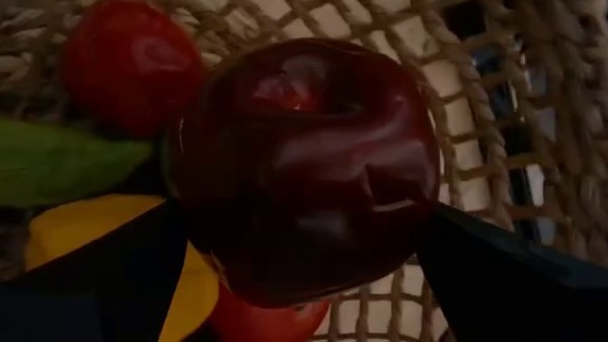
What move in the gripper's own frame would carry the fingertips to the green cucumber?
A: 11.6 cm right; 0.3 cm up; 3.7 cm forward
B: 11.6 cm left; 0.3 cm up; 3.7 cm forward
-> B: 11.6 cm left; 0.3 cm up; 3.7 cm forward
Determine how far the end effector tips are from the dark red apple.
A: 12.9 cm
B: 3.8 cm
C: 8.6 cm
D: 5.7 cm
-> B: 3.8 cm
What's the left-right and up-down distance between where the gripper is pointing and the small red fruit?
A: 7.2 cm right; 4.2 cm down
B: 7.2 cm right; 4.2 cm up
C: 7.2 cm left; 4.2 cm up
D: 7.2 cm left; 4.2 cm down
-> C: 7.2 cm left; 4.2 cm up
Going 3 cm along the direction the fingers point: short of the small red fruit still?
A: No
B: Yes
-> B: Yes
